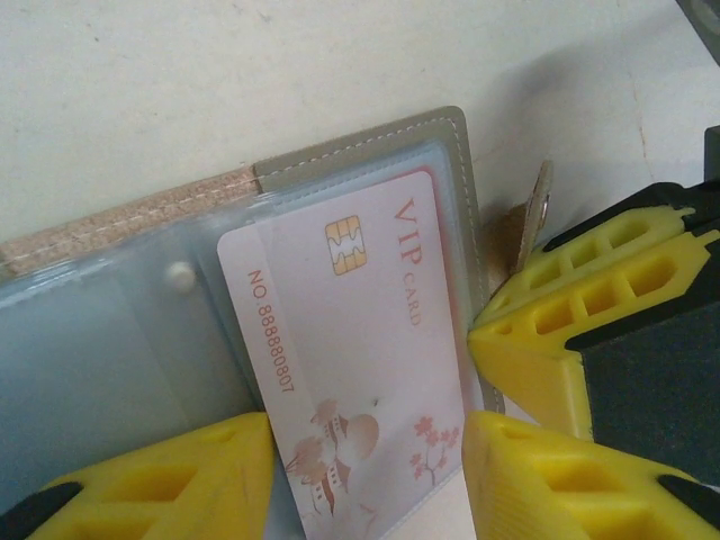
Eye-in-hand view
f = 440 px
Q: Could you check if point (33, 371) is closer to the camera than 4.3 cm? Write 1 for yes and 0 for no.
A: 0
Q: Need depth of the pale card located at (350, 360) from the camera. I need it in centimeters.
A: 10.3 cm
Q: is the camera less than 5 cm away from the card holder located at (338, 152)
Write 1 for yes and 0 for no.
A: 0
